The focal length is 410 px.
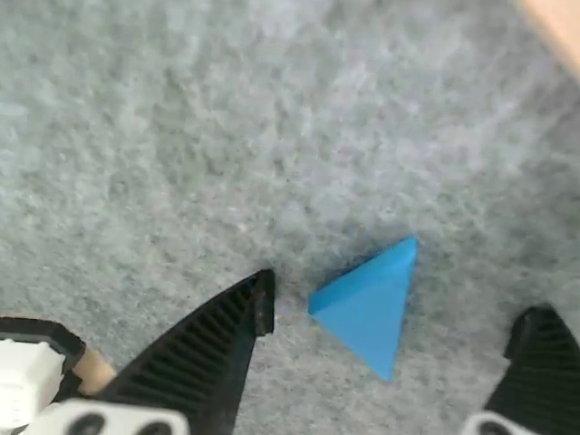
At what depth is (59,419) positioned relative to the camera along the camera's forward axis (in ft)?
0.237

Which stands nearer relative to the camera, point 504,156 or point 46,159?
point 504,156

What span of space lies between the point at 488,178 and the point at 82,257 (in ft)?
0.404

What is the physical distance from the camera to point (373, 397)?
148mm

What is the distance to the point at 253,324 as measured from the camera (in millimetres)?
114

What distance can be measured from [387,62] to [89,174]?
0.085 meters

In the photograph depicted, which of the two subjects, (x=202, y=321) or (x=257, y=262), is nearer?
(x=202, y=321)

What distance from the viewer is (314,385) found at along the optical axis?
0.149 metres

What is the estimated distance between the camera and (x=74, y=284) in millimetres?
143

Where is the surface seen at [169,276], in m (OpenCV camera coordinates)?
(-0.038, 0.021, 0.134)

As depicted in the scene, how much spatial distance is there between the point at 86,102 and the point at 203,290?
0.215 feet

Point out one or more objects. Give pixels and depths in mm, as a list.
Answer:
- grey desk (137, 137): 108 mm

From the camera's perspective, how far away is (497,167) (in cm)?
9.7

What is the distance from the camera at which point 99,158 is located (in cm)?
11.3

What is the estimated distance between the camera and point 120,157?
0.112 metres

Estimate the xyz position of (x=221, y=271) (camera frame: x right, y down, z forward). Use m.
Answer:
(-0.020, 0.018, 0.129)

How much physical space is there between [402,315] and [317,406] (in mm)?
62

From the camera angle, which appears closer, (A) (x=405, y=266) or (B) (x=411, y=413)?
(A) (x=405, y=266)
